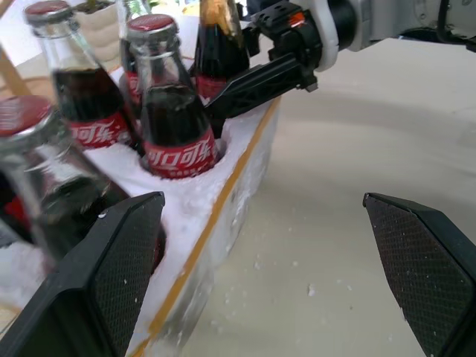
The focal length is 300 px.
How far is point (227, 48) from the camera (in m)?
0.222
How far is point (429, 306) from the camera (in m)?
0.068
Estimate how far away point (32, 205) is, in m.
0.118
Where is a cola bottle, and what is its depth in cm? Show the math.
Position in the image: (179, 141)
Edge pixels: (156, 15), (185, 176)
Apparent span = sqrt((185 - 156)^2 + (176 - 15)^2) = 164 px
Actual span: about 9.9 cm
Depth = focal length * actual span / apparent span = 300 * 9.9 / 164 = 18.1 cm
